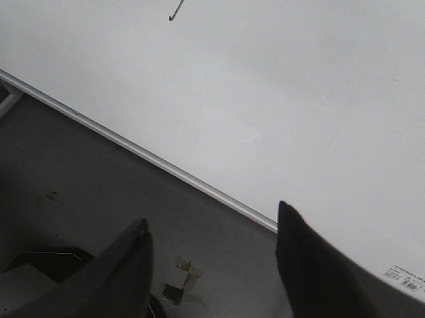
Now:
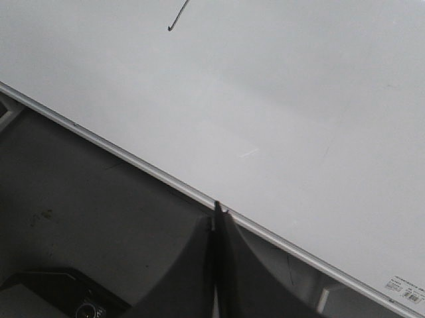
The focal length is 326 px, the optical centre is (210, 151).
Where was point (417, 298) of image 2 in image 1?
[415, 286]
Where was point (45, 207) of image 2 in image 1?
[49, 189]
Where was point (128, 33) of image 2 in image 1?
[128, 21]
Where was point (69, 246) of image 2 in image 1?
[74, 227]
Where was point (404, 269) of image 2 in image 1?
[403, 259]
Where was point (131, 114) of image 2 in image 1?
[132, 104]
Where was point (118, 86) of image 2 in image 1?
[119, 75]
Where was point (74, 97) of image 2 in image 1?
[75, 85]
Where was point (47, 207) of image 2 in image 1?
[51, 189]
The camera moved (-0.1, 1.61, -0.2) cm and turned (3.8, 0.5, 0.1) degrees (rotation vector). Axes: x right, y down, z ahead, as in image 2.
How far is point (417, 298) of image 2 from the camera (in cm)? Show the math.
In image 1: (415, 286)
Lens distortion: small
Without the rotation = (415, 286) rotated by (-3.8, -0.5, -0.1) degrees = (417, 311)
Shift in y = 311 - 298 = 13 px
Pixels from centre = 311 - 151 = 160 px
Depth = (focal length × move down - pixels from centre × move ahead) / shift = (326 × 1.61 - 160 × (-0.2)) / 13 = (524.86 - (-32)) / 13 = 556.86 / 13 = 42.8 cm
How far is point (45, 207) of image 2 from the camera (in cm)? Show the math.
In image 1: (49, 189)
Lens distortion: small
Without the rotation = (49, 189) rotated by (-3.8, -0.5, -0.1) degrees = (44, 212)
Shift in y = 212 - 207 = 5 px, too small to triangulate
Depth ≈ 118.2 cm
